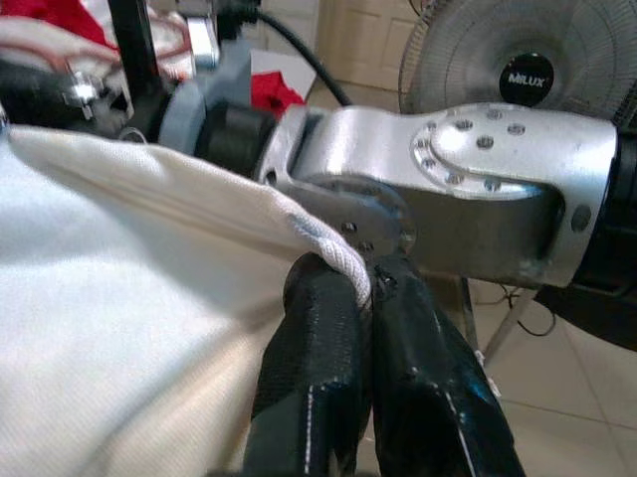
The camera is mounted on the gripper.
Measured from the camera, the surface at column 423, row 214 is 0.133 m away.
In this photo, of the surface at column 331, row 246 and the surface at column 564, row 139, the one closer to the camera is the surface at column 331, row 246.
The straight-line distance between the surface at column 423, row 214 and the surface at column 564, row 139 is 0.051 m.
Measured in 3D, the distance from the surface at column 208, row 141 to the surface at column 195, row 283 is 0.056 m.
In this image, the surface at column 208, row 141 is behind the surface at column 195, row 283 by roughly 0.035 m.
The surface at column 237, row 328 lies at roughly 0.097 m from the camera.
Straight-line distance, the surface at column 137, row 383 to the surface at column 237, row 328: 0.025 m.
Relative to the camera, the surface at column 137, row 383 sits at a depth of 0.079 m.
